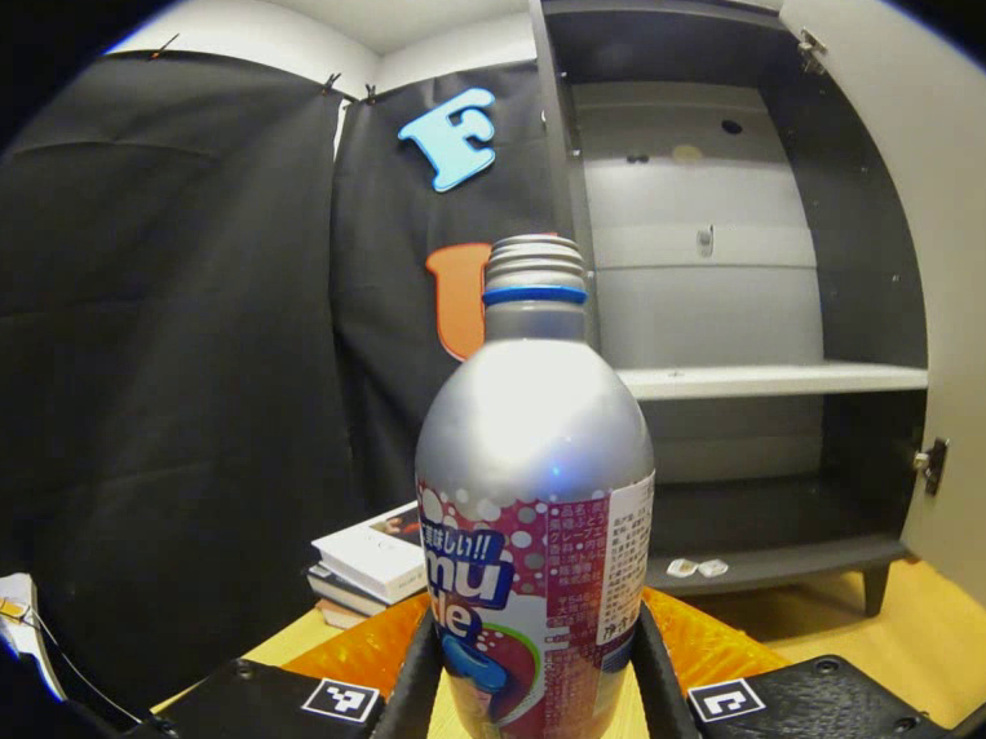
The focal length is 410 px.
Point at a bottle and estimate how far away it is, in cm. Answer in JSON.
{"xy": [533, 509], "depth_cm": 7.8}
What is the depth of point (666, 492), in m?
0.534
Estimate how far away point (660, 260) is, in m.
0.549
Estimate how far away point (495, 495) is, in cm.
7.9
